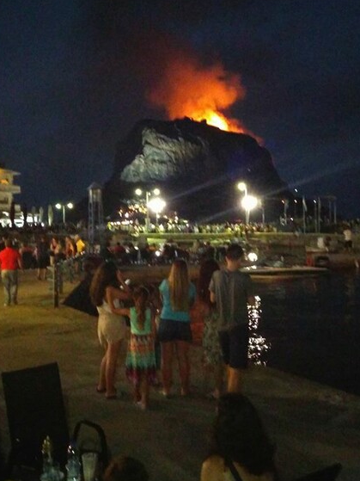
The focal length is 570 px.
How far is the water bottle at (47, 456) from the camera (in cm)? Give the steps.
Endpoints: (46, 435), (47, 473)
True size ≈ 24.4 cm
Size in the image = √((47 − 46)² + (473 − 435)²) = 38 px
Distance = focal length × true size ÷ size in the image = 570 × 24.4 ÷ 38 = 366.0 cm
